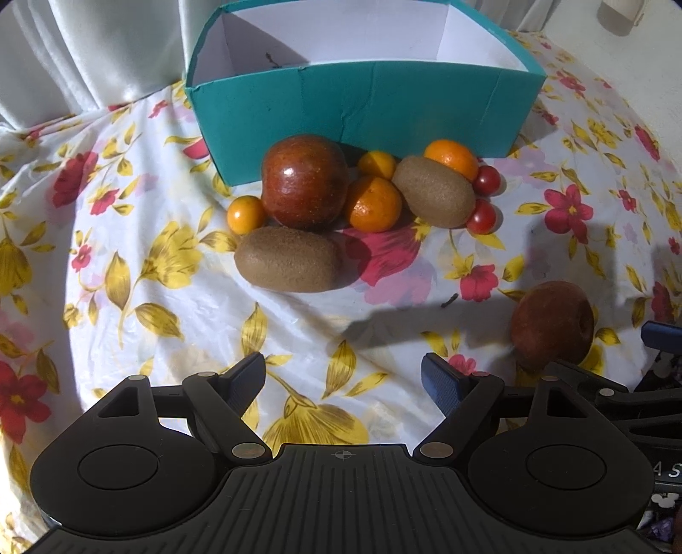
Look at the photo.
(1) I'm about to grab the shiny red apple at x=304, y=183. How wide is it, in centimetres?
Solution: Somewhere near 5.8 cm.
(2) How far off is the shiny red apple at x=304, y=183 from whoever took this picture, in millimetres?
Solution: About 194 mm from the camera.
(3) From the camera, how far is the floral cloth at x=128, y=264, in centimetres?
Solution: Close to 23.4 cm.
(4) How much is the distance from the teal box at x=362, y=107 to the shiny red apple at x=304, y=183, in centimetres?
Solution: Estimated: 7.8 cm.
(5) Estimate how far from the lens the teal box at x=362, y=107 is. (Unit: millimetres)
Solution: Maybe 209 mm.
